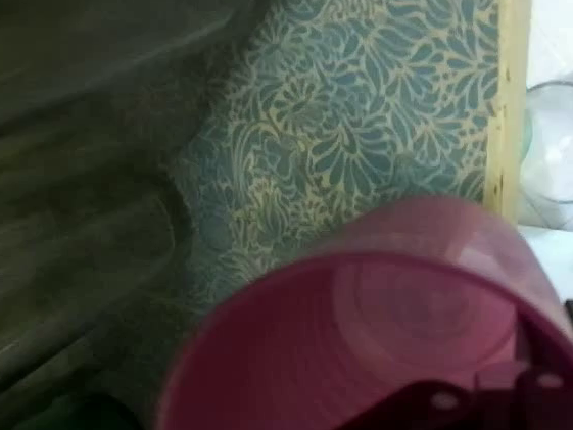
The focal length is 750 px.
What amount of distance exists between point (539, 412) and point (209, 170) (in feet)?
0.899

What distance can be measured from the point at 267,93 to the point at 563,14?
14.38 inches

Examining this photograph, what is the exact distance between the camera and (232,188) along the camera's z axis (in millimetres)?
364

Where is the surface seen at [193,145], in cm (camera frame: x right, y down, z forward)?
(-4.2, -3.2, 36.9)

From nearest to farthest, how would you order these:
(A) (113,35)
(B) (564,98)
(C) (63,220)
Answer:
1. (A) (113,35)
2. (C) (63,220)
3. (B) (564,98)

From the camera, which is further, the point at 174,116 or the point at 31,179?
the point at 174,116

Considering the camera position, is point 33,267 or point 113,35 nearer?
point 113,35

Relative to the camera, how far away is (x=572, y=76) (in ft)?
1.621

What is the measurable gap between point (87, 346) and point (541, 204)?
0.411 m

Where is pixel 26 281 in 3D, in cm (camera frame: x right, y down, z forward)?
(-10.8, 2.9, 34.1)

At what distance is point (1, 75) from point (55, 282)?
14.3 centimetres

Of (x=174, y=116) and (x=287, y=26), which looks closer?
(x=287, y=26)

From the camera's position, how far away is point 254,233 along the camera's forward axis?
368mm

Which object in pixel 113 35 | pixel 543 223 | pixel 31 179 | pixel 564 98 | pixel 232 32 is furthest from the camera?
pixel 543 223

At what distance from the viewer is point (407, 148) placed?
11.61 inches

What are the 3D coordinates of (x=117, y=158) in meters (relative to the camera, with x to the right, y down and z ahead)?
(-0.075, -0.025, 0.362)

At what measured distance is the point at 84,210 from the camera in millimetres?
361

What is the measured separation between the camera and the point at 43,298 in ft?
1.140

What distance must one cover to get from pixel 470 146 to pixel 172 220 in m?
0.167

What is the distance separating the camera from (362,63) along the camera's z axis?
293mm

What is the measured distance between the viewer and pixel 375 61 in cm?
28.9

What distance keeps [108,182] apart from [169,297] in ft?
0.287

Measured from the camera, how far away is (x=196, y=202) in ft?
1.263
